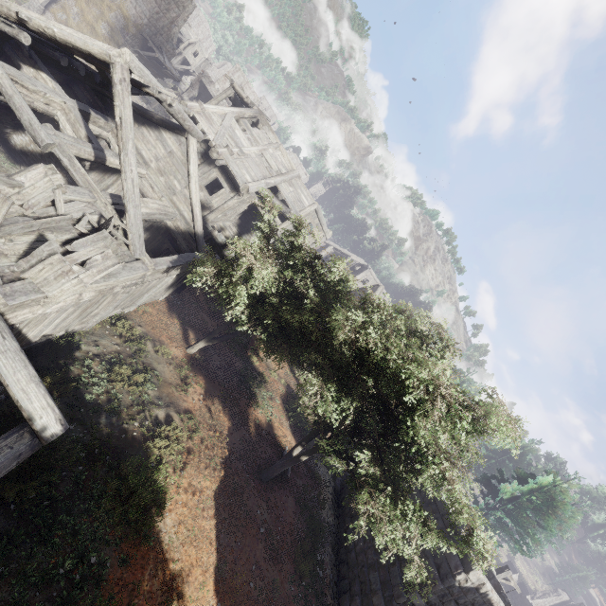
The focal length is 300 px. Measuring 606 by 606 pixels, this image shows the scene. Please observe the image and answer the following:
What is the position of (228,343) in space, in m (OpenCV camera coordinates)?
(-4.29, 2.32, 17.48)

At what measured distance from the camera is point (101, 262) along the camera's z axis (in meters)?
7.41

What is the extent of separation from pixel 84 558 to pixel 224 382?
305 inches

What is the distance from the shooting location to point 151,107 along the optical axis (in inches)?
1275

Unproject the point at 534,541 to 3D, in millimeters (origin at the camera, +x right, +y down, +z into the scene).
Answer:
(15998, 16456, 20938)

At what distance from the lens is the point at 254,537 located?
9289 mm

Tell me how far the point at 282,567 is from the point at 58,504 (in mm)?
6940

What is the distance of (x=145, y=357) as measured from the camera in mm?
11180

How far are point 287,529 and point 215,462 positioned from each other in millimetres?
3768

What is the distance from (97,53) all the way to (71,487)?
1068 cm

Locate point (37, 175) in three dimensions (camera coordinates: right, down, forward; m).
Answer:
(-5.85, -2.80, 6.67)

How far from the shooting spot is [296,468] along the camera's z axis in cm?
1348

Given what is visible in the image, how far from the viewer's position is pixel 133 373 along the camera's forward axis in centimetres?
1017

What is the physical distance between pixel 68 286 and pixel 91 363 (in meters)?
4.43

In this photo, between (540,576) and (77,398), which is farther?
(540,576)

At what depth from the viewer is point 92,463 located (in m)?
7.27

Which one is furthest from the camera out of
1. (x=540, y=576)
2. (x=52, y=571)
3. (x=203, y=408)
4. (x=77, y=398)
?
(x=540, y=576)

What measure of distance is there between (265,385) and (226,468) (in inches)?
273

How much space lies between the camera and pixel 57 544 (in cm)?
580

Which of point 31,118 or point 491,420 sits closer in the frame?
point 491,420

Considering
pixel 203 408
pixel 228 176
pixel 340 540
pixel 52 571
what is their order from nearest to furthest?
pixel 52 571 < pixel 203 408 < pixel 340 540 < pixel 228 176

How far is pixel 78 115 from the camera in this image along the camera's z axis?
1049cm

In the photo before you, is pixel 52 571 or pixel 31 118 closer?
pixel 52 571
